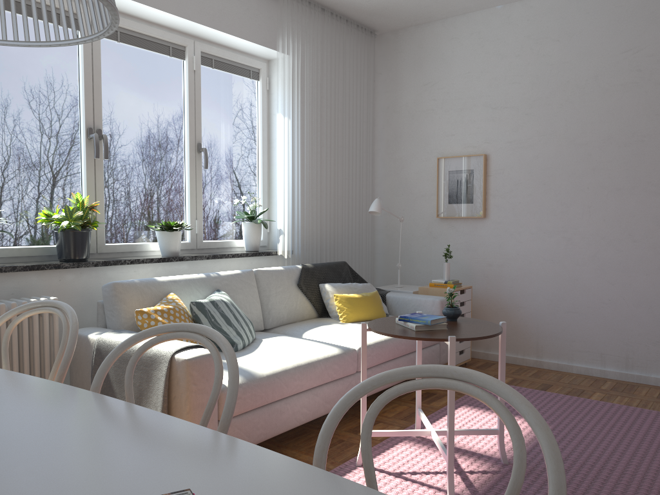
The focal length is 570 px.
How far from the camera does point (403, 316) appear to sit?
261 cm

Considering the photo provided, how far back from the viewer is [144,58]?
3.71 m

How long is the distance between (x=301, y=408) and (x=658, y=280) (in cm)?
277

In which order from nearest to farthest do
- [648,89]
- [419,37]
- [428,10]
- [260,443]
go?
[260,443]
[648,89]
[428,10]
[419,37]

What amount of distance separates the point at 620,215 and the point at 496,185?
968 millimetres

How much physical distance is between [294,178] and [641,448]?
286cm

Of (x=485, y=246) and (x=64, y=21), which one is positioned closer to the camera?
(x=64, y=21)

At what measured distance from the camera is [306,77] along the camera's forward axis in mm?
4474

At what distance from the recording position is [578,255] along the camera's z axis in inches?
171

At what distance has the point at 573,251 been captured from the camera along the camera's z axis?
4.37 meters

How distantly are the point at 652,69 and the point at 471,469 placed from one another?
310cm

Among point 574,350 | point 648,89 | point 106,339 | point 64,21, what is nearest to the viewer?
point 64,21

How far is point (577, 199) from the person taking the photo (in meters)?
4.33

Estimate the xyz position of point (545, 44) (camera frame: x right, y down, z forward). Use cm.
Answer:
(167, -165, 442)

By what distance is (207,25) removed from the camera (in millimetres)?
3780

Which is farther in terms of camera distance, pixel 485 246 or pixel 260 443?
pixel 485 246

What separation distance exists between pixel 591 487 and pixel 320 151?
310cm

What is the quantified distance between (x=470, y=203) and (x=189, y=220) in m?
2.32

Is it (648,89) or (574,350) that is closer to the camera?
(648,89)

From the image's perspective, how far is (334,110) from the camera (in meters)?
4.76

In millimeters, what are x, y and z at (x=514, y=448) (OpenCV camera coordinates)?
(256, 265, 793)

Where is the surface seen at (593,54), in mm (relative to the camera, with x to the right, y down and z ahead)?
(1943, -1498, 4217)

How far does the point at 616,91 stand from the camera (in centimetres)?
414
